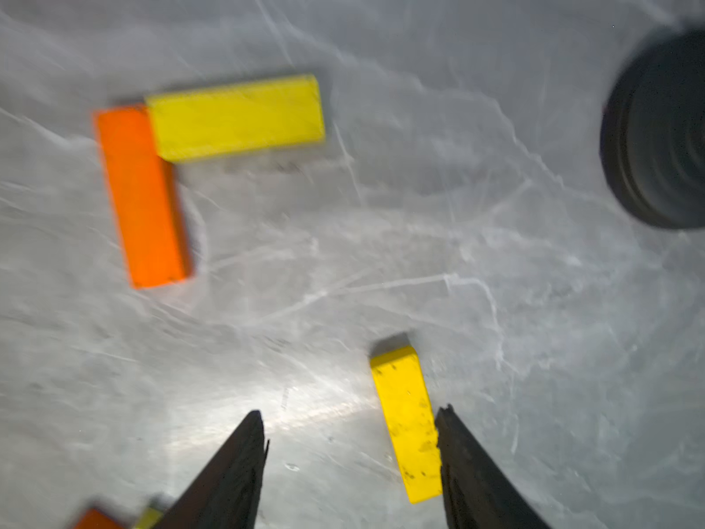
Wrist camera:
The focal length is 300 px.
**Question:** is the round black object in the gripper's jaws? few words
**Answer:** No, it isn't

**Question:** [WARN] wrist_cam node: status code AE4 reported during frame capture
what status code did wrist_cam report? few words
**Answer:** AE4

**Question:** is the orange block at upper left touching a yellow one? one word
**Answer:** Yes

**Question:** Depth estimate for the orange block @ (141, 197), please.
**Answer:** 16.0 centimetres

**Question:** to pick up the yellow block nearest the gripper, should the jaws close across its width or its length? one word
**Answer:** Width

